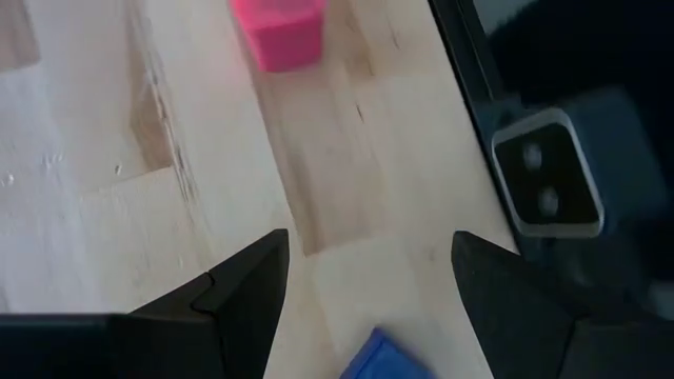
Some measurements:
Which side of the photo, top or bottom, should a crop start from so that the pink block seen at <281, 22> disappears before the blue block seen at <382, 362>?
top
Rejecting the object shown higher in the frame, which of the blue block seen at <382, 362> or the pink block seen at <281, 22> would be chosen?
the blue block
